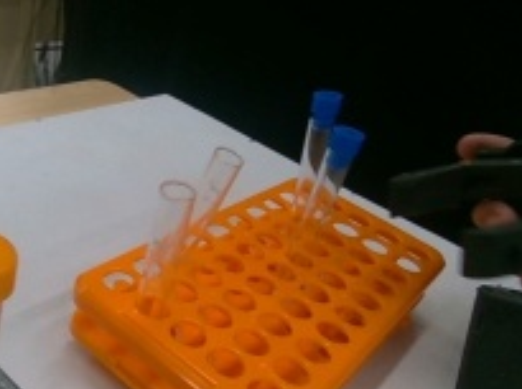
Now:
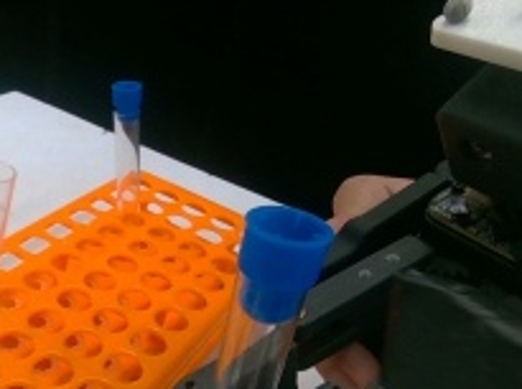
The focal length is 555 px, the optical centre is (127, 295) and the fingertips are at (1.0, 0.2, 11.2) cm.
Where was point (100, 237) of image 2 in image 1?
[275, 233]
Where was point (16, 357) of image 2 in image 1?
[218, 326]
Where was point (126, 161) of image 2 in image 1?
[303, 169]
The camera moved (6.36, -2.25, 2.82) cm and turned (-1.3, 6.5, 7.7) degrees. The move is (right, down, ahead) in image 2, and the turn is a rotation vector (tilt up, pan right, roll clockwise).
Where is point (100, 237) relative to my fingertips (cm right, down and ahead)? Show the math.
Same point in image 1: (275, 233)
Lens distortion: small
Corrected for the turn = (275, 233) rotated by (1.3, -6.5, -7.7) degrees = (200, 207)
Parallax in x = 200 - 100 = 100 px
Pixels from centre = 200 - 127 = 73 px
Depth = (focal length * move right - pixels from centre * move ahead) / parallax = (555 * 6.36 - 73 * 2.82) / 100 = (3529.8 - 205.86) / 100 = 3323.94 / 100 = 33.2 cm
Right of the camera = (x - centre x) * depth / focal length = (100 - 127) * 33.2 / 555 = -1.6 cm
Down from the camera = (y - centre y) * depth / focal length = (237 - 295) * 33.2 / 555 = -3.5 cm
From the fingertips = (right, down, depth) - fingertips = (-1.6, -3.5, 33.2) - (1.0, 0.2, 11.2) = (-2.6, -3.7, 22.0) cm
Between the fingers? no
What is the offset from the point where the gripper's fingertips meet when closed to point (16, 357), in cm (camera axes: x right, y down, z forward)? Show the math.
Same point in image 1: (218, 326)
Lens distortion: small
Corrected for the turn = (218, 326) rotated by (1.3, -6.5, -7.7) degrees = (157, 305)
Parallax in x = 157 - 16 = 141 px
Pixels from centre = 157 - 127 = 30 px
Depth = (focal length * move right - pixels from centre * move ahead) / parallax = (555 * 6.36 - 30 * 2.82) / 141 = (3529.8 - 84.6) / 141 = 3445.2 / 141 = 24.4 cm
Right of the camera = (x - centre x) * depth / focal length = (16 - 127) * 24.4 / 555 = -4.9 cm
Down from the camera = (y - centre y) * depth / focal length = (357 - 295) * 24.4 / 555 = 2.7 cm
From the fingertips = (right, down, depth) - fingertips = (-4.9, 2.7, 24.4) - (1.0, 0.2, 11.2) = (-5.9, 2.5, 13.2) cm
Between the fingers? no
